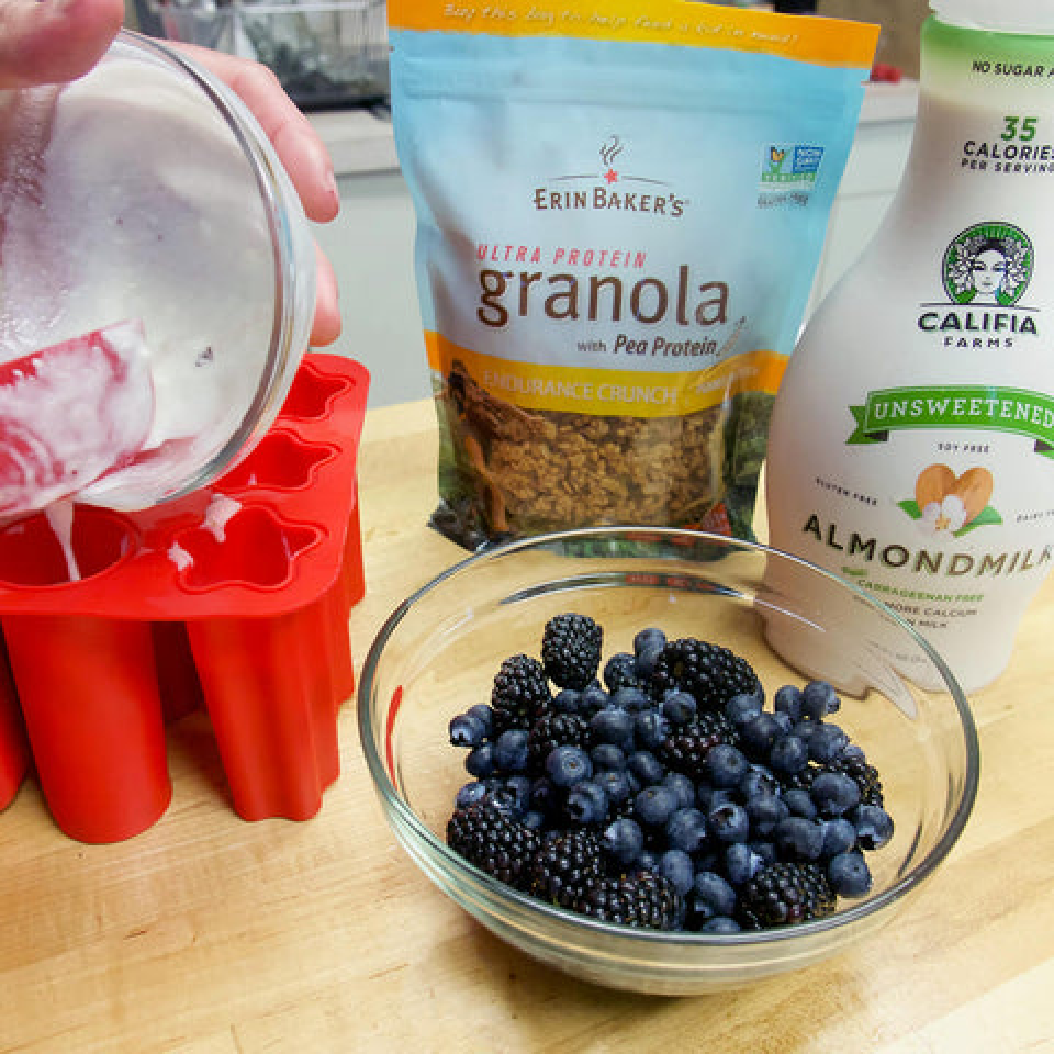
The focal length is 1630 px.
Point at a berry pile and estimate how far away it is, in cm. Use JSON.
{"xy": [666, 785], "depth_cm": 45.2}
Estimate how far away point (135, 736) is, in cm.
46.6
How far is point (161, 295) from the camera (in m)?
0.458
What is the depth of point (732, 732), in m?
0.473
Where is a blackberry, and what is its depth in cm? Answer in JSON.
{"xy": [633, 901], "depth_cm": 40.9}
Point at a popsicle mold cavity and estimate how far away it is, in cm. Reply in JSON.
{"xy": [244, 552], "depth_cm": 49.1}
